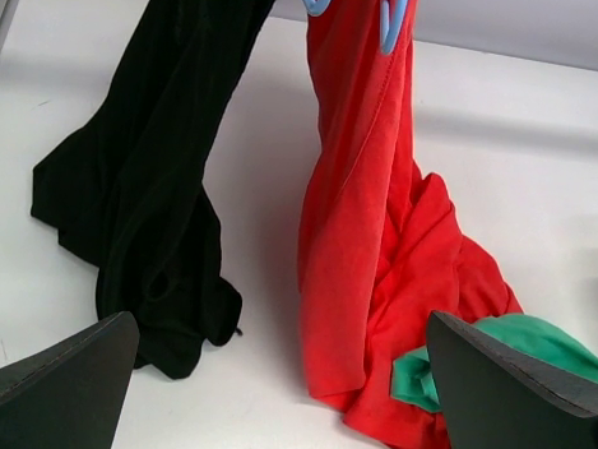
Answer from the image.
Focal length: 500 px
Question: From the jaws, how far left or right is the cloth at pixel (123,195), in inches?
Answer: 4.6 in left.

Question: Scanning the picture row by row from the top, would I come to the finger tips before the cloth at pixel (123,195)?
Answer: No.

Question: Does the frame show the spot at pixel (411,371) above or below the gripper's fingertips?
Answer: Below.

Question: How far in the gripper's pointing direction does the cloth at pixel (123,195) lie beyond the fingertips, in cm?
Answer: 18.7 cm.

